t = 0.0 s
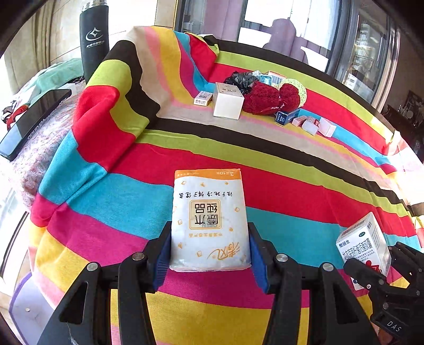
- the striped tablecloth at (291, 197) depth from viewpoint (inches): 7.7
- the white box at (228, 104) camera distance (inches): 11.3
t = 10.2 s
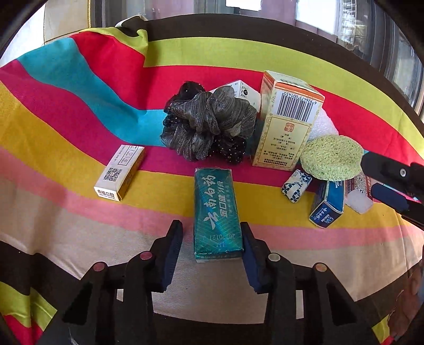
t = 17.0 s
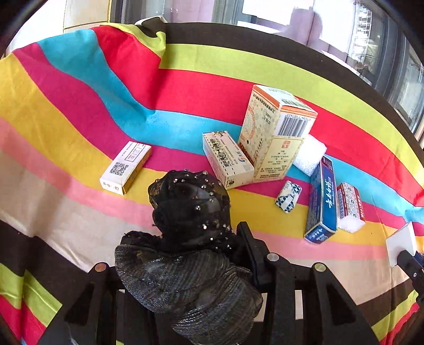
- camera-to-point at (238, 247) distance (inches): 3.5
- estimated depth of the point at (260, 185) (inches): 7.3
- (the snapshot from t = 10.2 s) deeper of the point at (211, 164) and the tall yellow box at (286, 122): point at (211, 164)
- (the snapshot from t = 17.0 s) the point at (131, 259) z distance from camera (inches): 2.4
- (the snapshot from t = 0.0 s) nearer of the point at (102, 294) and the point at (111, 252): point at (102, 294)
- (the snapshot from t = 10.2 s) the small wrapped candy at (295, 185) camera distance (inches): 5.7
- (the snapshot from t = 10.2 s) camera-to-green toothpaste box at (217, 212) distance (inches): 4.4
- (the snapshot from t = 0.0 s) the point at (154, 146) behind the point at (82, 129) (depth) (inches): 4.0
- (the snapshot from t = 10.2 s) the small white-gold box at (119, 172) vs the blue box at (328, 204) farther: small white-gold box
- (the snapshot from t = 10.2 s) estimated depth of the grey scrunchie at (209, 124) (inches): 5.2
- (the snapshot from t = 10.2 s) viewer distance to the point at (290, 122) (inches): 5.3
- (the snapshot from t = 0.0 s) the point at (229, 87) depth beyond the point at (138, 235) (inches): 7.1
